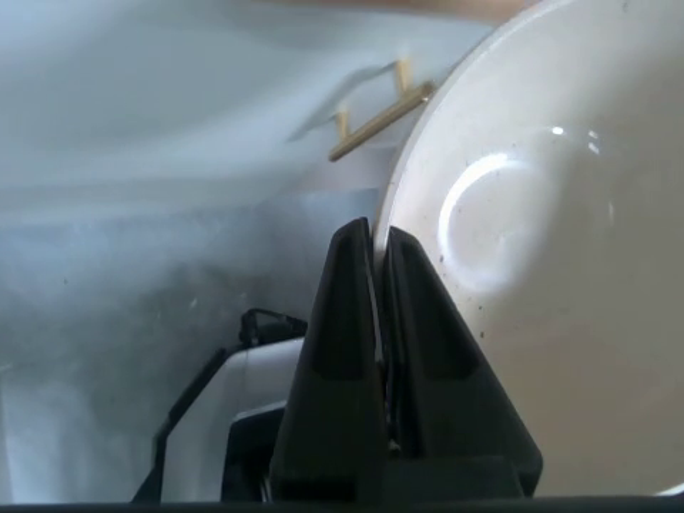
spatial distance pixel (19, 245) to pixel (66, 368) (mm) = 212
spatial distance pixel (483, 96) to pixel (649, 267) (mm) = 103
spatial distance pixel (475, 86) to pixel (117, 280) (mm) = 778
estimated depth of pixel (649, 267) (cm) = 18.9
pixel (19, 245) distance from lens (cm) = 72.7
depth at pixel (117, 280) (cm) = 79.1
